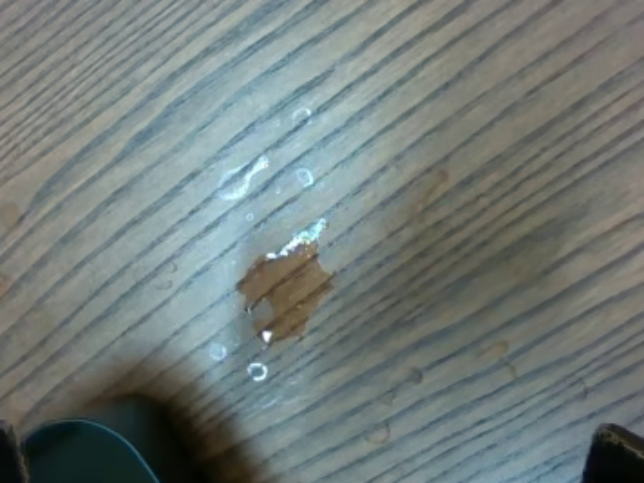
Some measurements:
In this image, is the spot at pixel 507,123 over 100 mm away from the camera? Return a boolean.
True
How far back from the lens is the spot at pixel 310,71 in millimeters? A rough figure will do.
~206 mm
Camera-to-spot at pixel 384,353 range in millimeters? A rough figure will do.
~212 mm
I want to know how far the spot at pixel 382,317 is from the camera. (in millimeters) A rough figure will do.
~211 mm
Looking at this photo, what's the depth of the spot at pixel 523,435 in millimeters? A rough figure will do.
~211 mm
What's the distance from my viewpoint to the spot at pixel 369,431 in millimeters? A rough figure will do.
~215 mm
